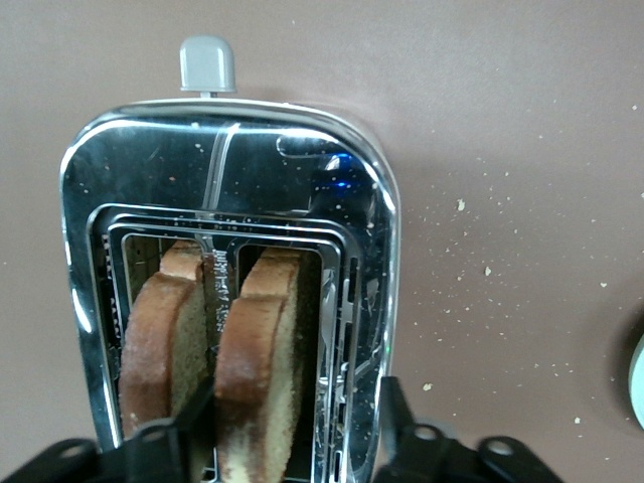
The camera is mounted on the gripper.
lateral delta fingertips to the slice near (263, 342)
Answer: Left: 0.011m
